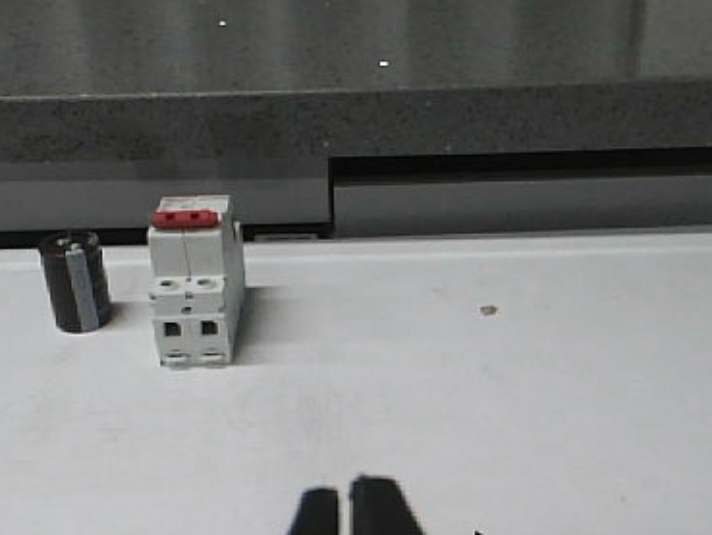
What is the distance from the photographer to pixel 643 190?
0.571 meters

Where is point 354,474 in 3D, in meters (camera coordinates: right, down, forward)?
(-0.001, 0.085, 0.387)

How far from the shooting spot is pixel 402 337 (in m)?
0.482

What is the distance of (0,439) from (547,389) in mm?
246

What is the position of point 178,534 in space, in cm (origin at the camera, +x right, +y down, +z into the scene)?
(-6.8, 10.2, 36.1)

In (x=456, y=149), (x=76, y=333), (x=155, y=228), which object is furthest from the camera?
(x=456, y=149)

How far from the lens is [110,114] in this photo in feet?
1.742

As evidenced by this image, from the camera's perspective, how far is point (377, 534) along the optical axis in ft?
0.319

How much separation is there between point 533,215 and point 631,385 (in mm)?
168

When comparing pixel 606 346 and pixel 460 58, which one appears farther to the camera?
pixel 460 58

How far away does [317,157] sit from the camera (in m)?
0.570

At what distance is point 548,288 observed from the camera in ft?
1.706

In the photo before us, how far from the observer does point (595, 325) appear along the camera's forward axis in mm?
484

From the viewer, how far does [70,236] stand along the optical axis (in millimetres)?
495

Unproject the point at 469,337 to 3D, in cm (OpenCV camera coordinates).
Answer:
(5.7, 3.5, 47.9)

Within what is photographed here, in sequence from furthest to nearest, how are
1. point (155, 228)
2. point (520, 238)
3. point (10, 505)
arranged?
1. point (520, 238)
2. point (155, 228)
3. point (10, 505)

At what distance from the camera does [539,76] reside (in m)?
0.534

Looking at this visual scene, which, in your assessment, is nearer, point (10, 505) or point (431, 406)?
point (10, 505)

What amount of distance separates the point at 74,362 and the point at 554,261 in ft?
0.886

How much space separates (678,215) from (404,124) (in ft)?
0.592

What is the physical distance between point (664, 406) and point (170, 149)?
0.977 feet

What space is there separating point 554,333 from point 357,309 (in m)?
0.103

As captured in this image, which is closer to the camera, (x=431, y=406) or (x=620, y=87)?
(x=431, y=406)
